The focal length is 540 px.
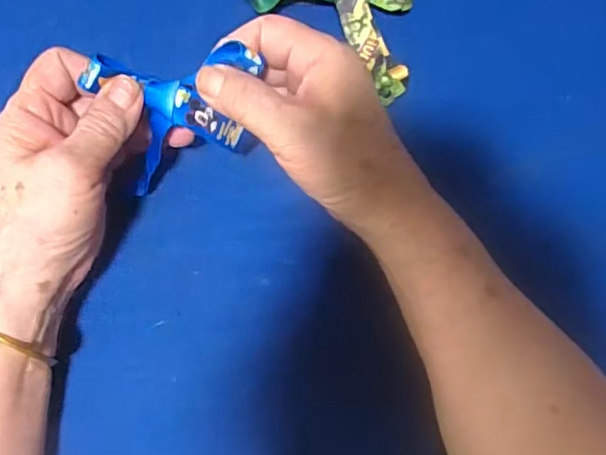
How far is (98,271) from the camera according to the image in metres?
0.334

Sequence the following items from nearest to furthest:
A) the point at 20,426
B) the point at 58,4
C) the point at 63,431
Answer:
the point at 20,426 → the point at 63,431 → the point at 58,4

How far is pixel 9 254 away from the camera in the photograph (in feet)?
0.832

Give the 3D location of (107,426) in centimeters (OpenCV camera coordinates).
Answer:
(-12.1, 12.3, 31.3)

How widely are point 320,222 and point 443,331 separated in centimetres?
10.5

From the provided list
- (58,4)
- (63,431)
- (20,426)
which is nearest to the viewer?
(20,426)

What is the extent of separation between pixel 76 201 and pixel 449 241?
18.9cm

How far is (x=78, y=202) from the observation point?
0.260 meters

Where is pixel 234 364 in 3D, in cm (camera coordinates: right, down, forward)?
(-4.5, 9.0, 34.1)

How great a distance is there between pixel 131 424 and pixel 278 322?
11.4cm

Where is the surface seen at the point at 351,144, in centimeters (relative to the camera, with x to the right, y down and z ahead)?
(2.3, -3.9, 26.9)

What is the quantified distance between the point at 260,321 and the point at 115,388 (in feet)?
0.330

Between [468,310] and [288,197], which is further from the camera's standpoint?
[288,197]

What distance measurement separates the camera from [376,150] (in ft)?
0.899

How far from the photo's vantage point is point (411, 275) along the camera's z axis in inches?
11.88

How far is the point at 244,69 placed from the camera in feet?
0.953

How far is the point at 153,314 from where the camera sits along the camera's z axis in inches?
13.14

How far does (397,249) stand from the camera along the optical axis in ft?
0.972

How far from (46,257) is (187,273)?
9.9cm

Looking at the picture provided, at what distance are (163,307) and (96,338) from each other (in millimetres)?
45

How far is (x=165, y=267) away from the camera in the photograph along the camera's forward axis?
0.341 m

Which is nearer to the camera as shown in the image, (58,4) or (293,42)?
(293,42)

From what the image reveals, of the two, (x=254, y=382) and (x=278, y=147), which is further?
(x=254, y=382)
